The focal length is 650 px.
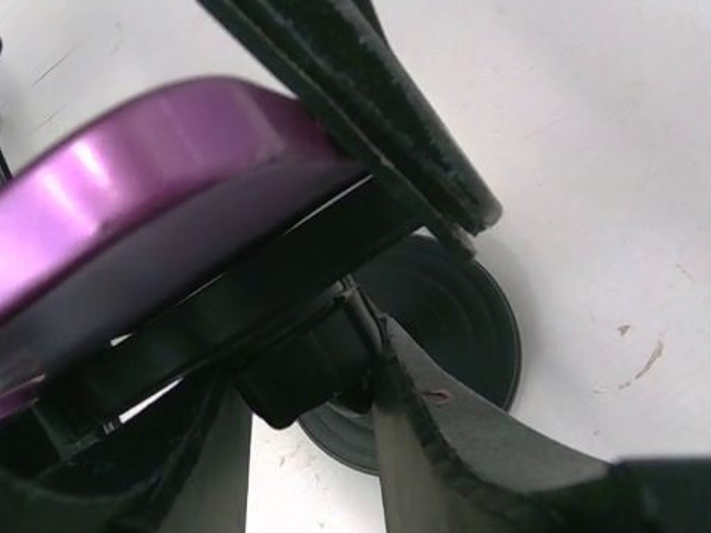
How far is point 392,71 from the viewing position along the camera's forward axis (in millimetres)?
69

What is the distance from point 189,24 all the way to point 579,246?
0.292 meters

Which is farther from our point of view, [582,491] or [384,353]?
[384,353]

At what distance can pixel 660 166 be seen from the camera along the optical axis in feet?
1.001

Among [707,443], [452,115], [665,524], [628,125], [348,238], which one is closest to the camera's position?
[665,524]

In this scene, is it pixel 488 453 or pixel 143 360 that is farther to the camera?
pixel 143 360

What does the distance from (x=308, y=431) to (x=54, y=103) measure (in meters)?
0.436

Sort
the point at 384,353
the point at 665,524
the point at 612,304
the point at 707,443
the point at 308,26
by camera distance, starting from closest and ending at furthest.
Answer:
1. the point at 665,524
2. the point at 308,26
3. the point at 384,353
4. the point at 707,443
5. the point at 612,304

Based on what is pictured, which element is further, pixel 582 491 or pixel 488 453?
pixel 488 453

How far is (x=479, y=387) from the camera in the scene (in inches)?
11.26

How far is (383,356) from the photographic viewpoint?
0.396ft

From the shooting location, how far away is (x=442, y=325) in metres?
0.299

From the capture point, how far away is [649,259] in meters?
0.294

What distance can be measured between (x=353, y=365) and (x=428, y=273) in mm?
196

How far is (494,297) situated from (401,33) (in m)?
0.172

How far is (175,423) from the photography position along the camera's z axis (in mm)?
91

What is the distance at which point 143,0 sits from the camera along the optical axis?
0.450m

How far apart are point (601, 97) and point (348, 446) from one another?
295 millimetres

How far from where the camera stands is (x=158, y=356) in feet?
0.348

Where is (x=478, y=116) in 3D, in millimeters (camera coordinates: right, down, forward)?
(64, -79, 343)

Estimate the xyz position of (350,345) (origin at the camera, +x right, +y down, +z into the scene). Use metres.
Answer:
(-0.001, 0.014, 0.119)

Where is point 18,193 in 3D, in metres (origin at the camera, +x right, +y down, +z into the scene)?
(-0.023, -0.005, 0.043)

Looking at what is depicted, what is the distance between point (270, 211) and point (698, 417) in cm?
25.2
